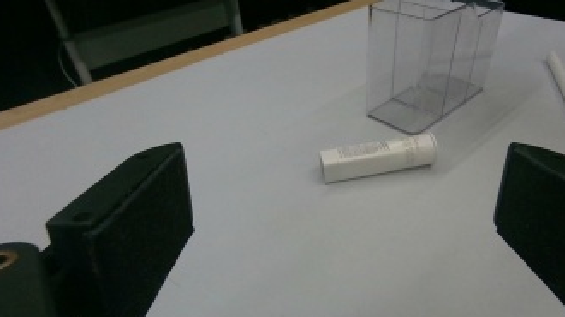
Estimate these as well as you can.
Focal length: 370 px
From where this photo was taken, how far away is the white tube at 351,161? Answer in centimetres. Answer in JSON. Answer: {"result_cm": 28.0}
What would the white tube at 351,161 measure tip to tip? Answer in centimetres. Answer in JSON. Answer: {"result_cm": 8.9}
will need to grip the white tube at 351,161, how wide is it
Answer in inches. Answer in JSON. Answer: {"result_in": 0.9}
